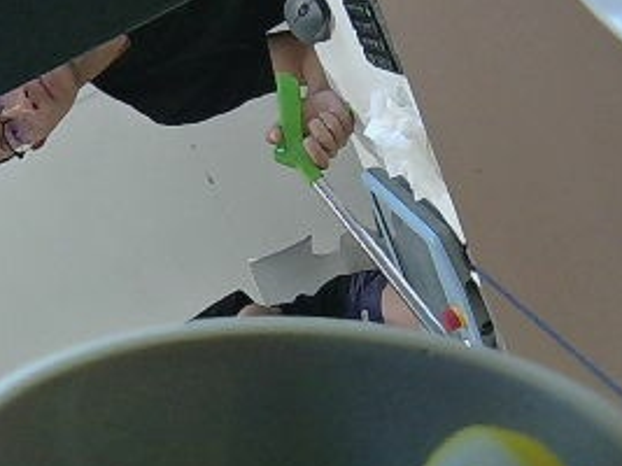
### Camera distance of the surface at (502, 441)? Give it in m. Tell me briefly.
Estimated at 0.131 m.

### Looking from the camera, how much further away is the surface at (560, 210) than the surface at (105, 425)? Give it in m. Tell me briefly.
Approximately 0.506 m.

### how far away is the surface at (266, 378) from the camera in this shot
Give it in m. Tell me briefly.
It's 0.146 m away.

### Which of the surface at (525, 110) and the surface at (439, 78) is at the front, depth-wise? Tell me briefly.
Looks like the surface at (525, 110).

### Need depth of the surface at (585, 124) from the camera. Give it in m. Tell me briefly.
I'd say 0.557 m.

### How far does the surface at (105, 425) sit from the surface at (560, 210)? Give it in m. Tell me briefly.
approx 0.535 m

### what is distance between the surface at (439, 78) and the surface at (502, 441)
Give it in m. Tell me briefly.
Somewhere around 0.608 m.

